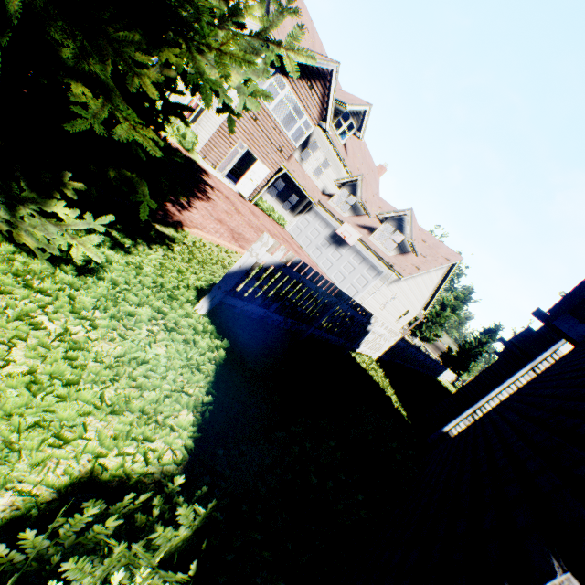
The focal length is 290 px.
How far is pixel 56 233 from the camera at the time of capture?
2740 mm

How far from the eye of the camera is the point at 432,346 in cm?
6969

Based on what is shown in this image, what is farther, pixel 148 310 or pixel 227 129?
pixel 227 129

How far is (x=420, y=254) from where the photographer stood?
20734mm

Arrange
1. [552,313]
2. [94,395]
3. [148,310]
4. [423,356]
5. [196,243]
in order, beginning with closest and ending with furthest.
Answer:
[94,395] → [148,310] → [552,313] → [196,243] → [423,356]

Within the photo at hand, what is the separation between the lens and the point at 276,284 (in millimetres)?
4477

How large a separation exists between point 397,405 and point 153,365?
7.48m

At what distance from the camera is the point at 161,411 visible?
8.16 feet

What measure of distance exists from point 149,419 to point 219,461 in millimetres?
699

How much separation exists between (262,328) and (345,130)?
21444mm

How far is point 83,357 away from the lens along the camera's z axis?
8.12ft

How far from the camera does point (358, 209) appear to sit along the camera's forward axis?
74.4ft

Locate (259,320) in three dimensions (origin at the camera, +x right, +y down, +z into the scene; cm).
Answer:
(-52, 44, 457)

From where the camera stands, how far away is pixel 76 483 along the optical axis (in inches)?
71.1

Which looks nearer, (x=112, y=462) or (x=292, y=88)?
(x=112, y=462)

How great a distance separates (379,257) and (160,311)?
58.5 ft

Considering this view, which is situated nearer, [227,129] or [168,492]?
[168,492]

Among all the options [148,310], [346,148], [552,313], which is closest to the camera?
[148,310]

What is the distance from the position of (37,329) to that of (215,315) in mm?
1853

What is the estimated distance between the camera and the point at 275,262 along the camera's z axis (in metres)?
4.04

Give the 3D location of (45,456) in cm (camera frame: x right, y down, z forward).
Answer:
(-150, 99, 177)

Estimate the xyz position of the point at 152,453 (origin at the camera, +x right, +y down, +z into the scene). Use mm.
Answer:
(-1043, 1199, 2174)

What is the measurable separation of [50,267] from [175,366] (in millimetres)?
1619
